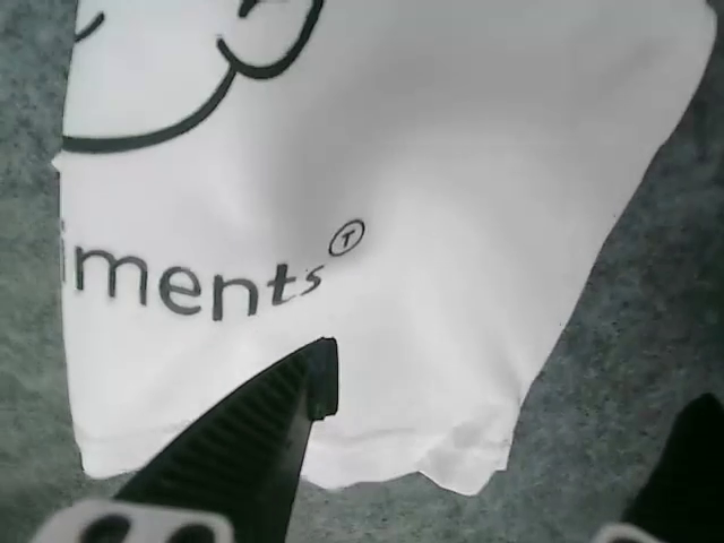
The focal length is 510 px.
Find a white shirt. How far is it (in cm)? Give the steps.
Position in the image: (341, 170)
Edges: (61, 247), (601, 247)
Size in the image = 601 − 61 = 540 px
Physical size ≈ 17.2 cm
Depth = focal length × physical size ÷ size in the image = 510 × 17.2 ÷ 540 = 16.2 cm
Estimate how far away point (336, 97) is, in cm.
14.5
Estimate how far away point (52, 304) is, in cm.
17.4
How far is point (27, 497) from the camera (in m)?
0.220
